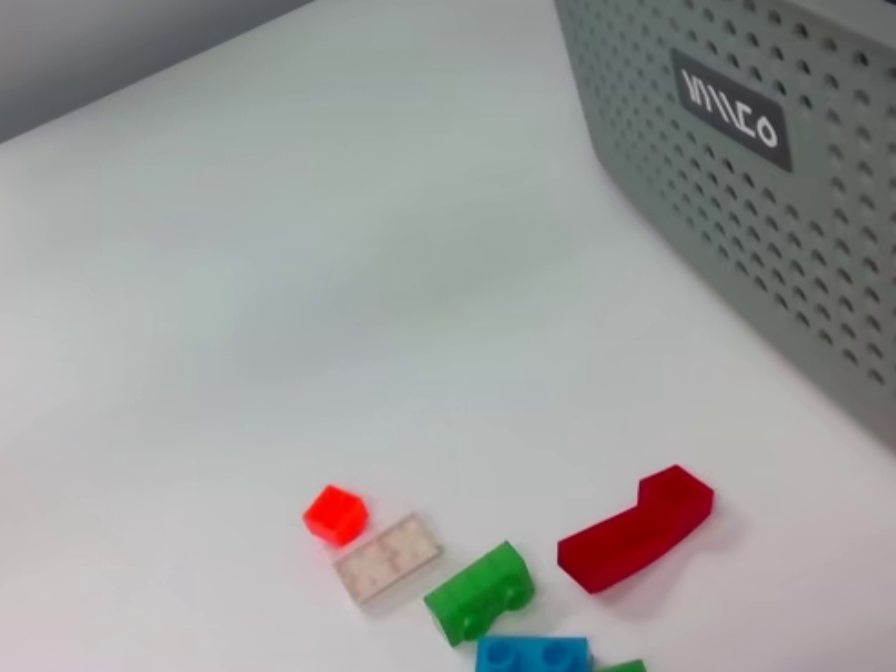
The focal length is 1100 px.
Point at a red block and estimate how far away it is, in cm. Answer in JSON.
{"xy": [614, 549], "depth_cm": 32.9}
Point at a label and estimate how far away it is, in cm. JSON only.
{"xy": [747, 117], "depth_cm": 30.7}
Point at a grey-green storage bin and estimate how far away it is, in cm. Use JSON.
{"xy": [736, 71], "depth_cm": 30.1}
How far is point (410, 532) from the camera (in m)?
0.36
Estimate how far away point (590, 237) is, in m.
0.45
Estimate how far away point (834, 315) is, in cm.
31.4
